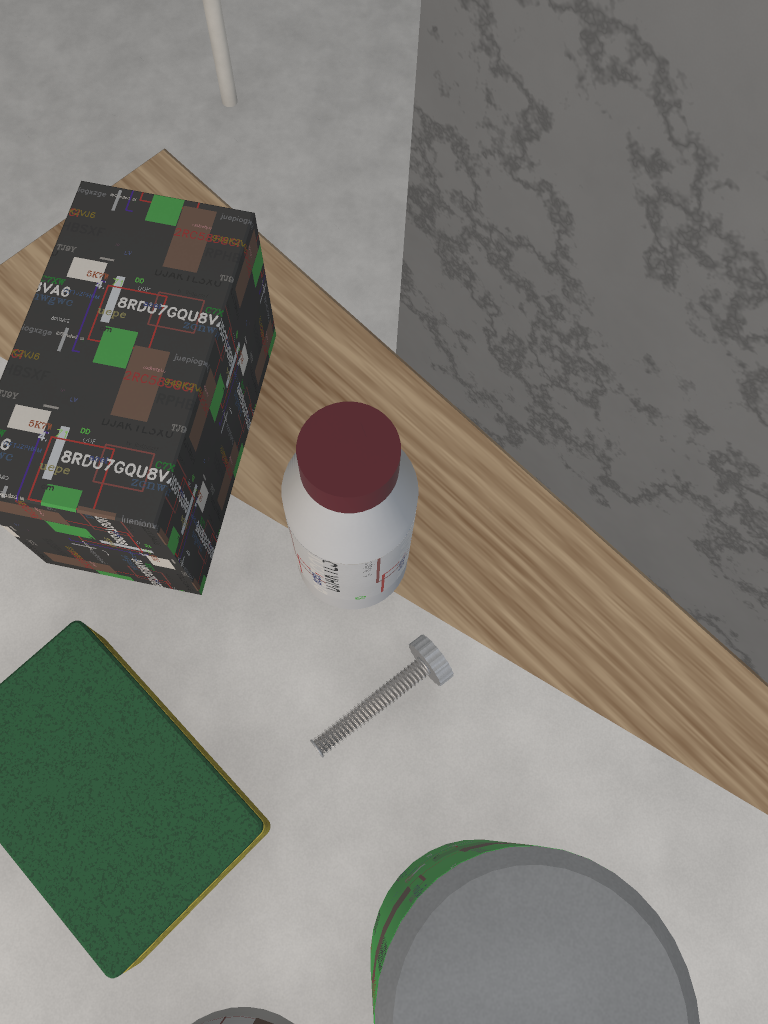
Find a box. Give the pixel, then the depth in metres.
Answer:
(135, 386), 0.275 metres

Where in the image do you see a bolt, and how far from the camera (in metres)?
(390,691), 0.311 metres

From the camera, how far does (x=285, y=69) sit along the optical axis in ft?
5.17

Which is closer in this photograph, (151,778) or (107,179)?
(151,778)

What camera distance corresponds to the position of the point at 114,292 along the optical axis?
0.940 feet

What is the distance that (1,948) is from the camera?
291 millimetres

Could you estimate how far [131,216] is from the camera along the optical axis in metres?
0.30

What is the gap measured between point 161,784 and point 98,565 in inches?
3.43

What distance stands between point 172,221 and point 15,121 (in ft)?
4.85

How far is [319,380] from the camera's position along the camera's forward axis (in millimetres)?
369

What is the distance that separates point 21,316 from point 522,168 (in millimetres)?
315

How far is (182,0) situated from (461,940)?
183.2cm

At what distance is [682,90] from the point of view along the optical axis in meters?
0.41

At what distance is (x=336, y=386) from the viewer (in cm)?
36.8

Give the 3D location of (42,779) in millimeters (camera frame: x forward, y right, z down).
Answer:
(281, -112, 88)

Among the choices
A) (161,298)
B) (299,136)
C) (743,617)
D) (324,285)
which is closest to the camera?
(161,298)

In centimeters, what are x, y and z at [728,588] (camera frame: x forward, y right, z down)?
(69.7, 27.9, 6.2)

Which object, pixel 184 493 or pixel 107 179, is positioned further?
pixel 107 179

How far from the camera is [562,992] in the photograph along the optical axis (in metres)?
0.19
